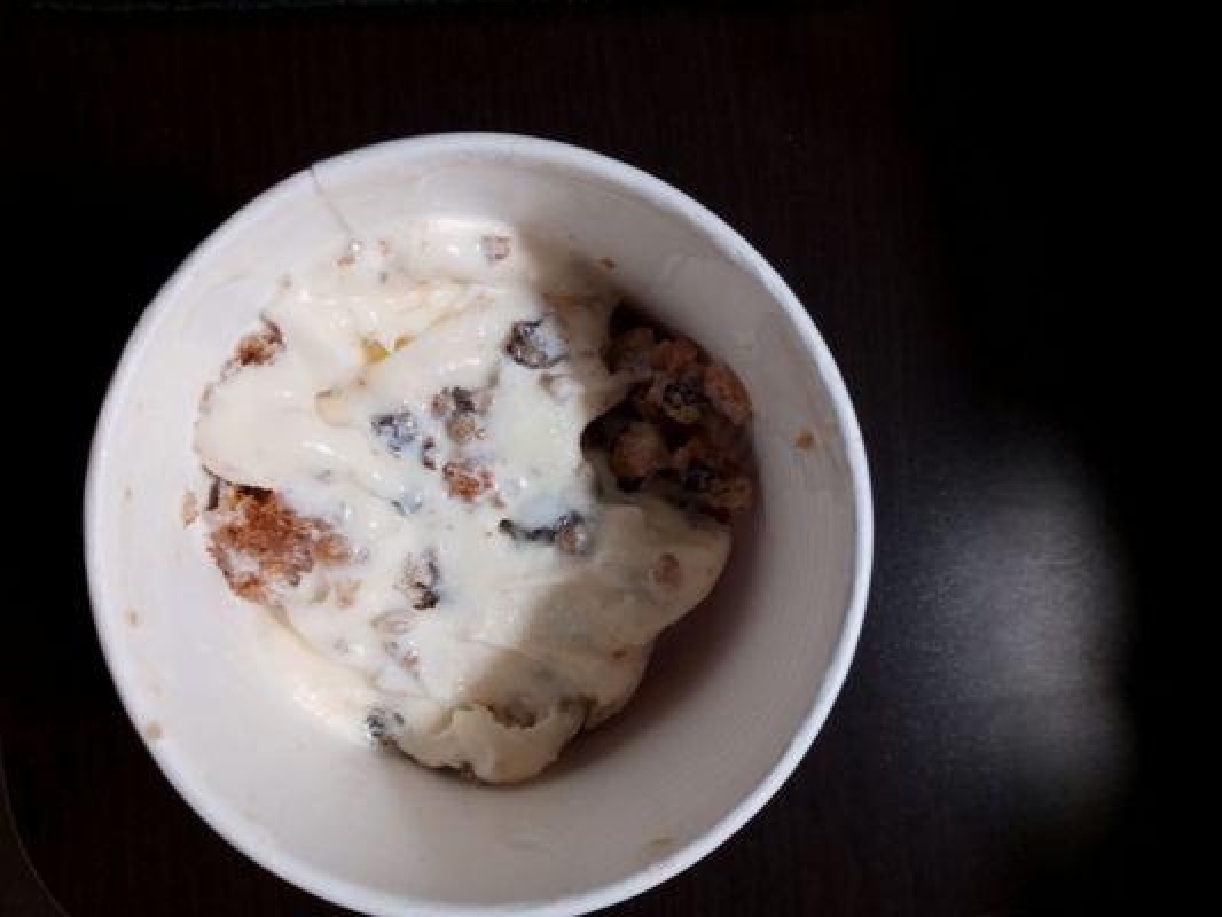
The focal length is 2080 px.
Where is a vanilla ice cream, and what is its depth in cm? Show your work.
Location: (448, 494)
Edge pixels: (342, 255), (562, 746)
Apparent span = √((562 − 342)² + (746 − 255)²) = 538 px
Physical span ≈ 6.2 cm
Depth = focal length × physical span / apparent span = 2080 × 6.2 / 538 = 24.0 cm
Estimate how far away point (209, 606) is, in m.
0.236
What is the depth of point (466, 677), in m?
0.245
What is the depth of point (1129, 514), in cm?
27.1
